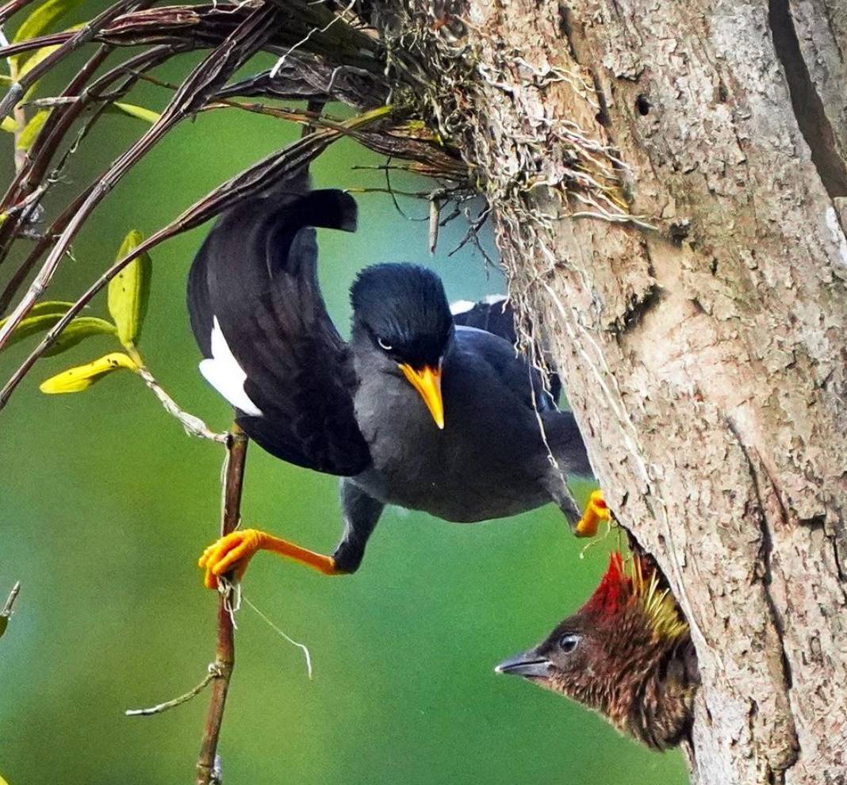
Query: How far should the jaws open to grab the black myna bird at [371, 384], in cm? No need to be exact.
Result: 11 cm.
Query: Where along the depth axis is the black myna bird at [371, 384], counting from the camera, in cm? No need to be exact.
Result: 49 cm.
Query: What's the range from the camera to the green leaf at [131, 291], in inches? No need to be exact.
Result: 18 in.
